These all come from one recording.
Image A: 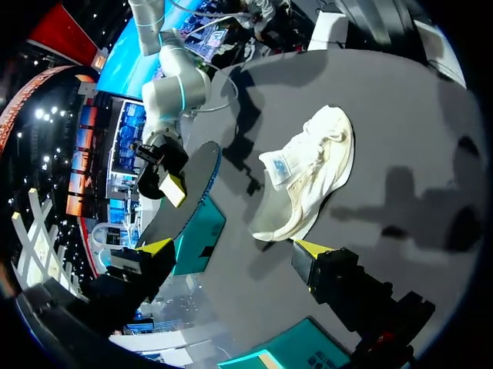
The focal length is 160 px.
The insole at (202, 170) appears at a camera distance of 18.2cm.
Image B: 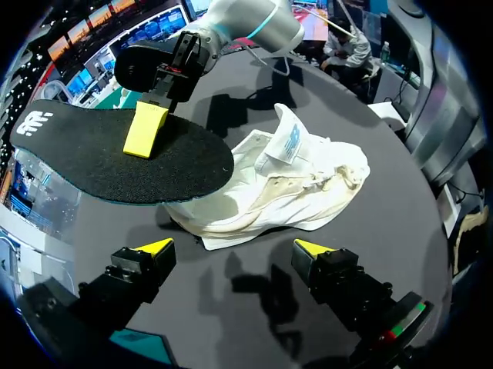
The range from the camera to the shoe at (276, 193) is 14.9cm.
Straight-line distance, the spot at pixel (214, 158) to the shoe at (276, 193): 6.5cm.
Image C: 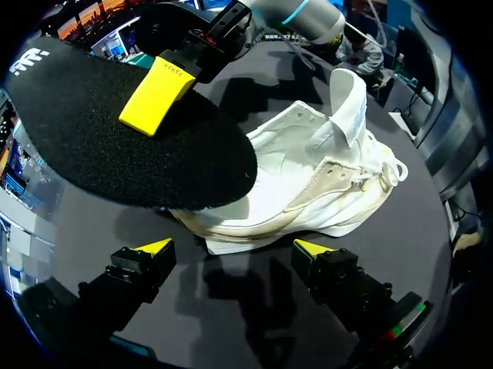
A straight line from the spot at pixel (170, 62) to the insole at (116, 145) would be 5.3cm long.
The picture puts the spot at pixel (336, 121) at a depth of 6.8cm.
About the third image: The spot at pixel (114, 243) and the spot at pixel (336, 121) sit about 31.2cm from each other.
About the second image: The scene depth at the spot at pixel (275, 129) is 32.0cm.
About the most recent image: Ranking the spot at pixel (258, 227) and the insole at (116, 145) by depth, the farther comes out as the spot at pixel (258, 227).
